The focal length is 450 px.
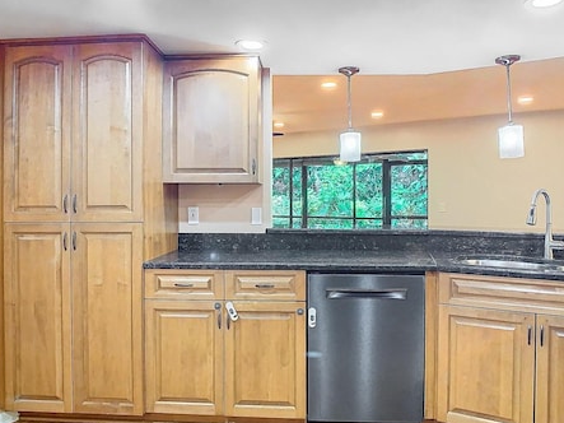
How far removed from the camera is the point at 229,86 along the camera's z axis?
2.70 meters

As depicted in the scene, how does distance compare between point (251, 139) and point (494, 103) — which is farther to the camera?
point (494, 103)

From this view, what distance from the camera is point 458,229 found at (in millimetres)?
2897

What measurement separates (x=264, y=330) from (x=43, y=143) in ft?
5.17

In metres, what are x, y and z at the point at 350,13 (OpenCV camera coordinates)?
(0.32, -0.94, 2.10)

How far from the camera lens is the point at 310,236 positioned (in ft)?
9.74

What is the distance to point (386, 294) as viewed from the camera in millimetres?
2350

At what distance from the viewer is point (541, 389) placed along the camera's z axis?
6.92 feet

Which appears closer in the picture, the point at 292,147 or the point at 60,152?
the point at 60,152

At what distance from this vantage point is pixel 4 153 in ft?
8.06

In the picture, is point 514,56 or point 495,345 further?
point 514,56

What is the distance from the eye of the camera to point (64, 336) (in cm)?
242

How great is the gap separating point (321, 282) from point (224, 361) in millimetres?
667

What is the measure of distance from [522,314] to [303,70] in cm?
197

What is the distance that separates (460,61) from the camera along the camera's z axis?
2.81 metres

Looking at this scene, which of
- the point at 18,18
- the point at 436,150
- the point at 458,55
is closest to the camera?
the point at 18,18

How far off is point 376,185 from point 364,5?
5101 millimetres

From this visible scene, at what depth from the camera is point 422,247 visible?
2.90 metres

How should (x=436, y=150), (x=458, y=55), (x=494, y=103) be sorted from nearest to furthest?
1. (x=458, y=55)
2. (x=494, y=103)
3. (x=436, y=150)

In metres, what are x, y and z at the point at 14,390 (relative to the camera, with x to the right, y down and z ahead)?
(-1.47, 0.98, 2.45)

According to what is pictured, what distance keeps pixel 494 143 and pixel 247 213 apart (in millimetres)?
4259

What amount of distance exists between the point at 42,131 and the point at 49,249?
0.64 meters

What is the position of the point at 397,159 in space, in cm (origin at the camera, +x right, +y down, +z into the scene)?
(174, -78, 672)
